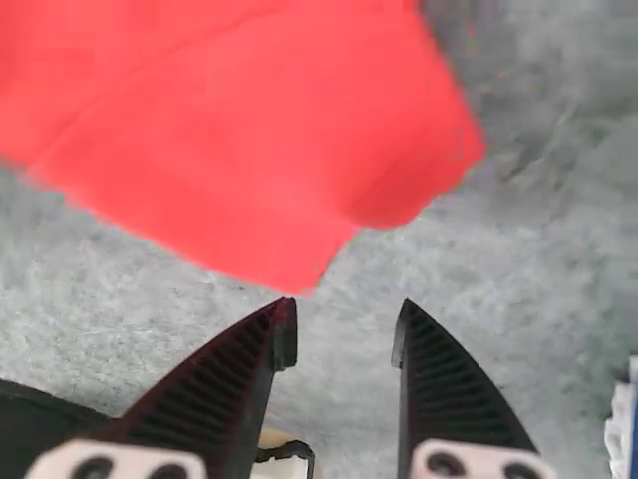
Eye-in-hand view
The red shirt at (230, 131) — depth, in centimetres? 14.0 centimetres
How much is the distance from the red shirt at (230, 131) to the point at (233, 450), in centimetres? 9.4 centimetres
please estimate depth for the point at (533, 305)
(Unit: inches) 7.1 inches
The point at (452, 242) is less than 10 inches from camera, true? Yes
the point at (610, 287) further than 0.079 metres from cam Yes
